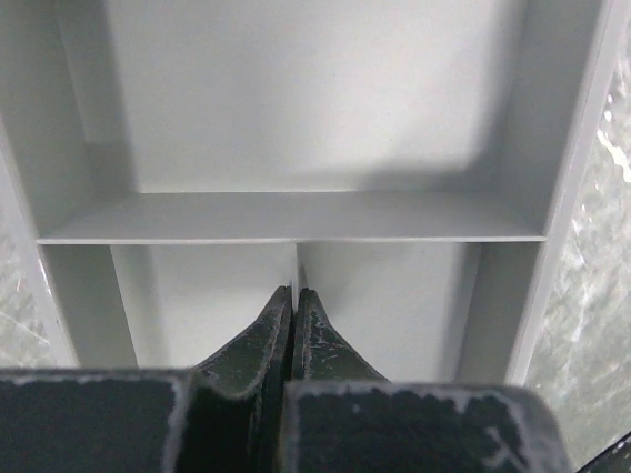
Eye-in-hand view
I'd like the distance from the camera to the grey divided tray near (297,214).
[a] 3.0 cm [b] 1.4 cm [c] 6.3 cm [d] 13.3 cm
d
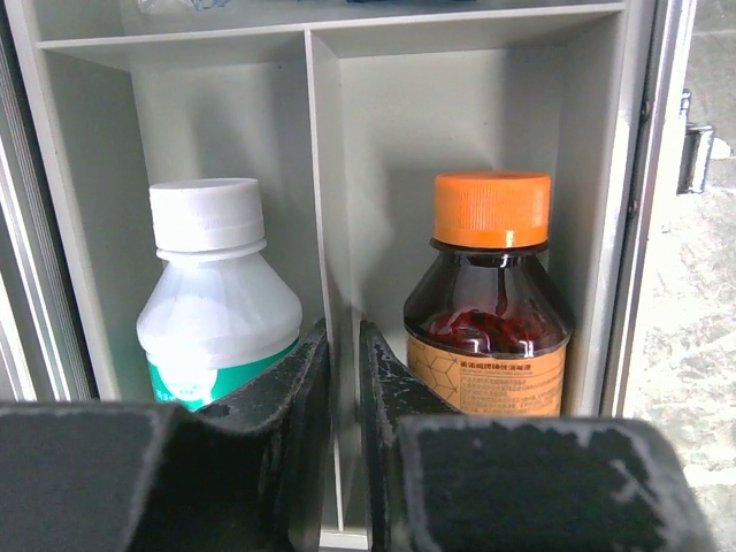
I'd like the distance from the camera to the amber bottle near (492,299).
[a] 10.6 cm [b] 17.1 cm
a
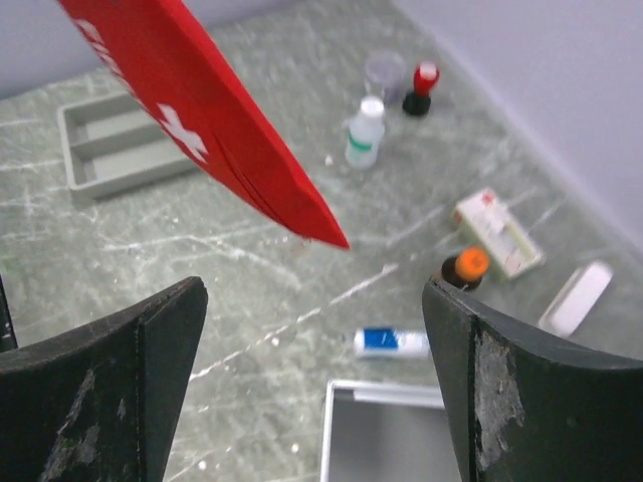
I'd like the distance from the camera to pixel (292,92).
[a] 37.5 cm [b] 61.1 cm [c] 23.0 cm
b
